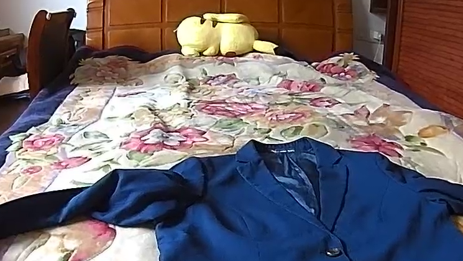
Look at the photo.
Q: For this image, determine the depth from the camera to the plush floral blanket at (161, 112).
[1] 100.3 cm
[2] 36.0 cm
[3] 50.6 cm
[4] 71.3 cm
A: 1
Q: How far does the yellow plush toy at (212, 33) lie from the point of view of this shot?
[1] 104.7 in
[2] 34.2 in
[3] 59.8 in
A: 3
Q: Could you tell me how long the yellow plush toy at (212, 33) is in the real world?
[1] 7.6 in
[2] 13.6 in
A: 2
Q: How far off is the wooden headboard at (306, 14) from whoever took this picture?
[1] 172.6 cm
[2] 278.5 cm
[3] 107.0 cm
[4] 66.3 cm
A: 1
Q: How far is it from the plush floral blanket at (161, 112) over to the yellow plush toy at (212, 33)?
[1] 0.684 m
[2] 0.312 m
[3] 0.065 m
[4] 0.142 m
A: 1
